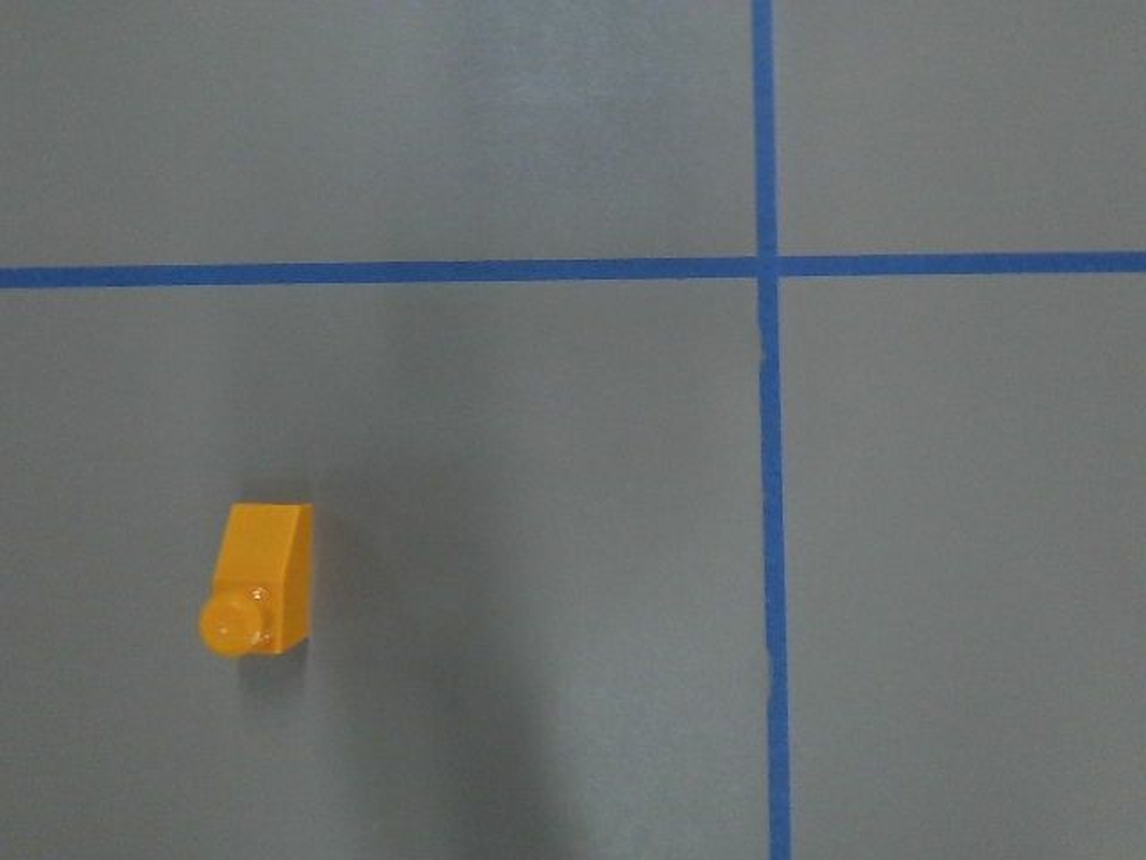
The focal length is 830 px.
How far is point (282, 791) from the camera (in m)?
0.390
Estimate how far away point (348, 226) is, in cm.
39.9
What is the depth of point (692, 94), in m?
0.400
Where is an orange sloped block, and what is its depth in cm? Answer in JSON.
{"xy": [256, 613], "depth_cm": 34.1}
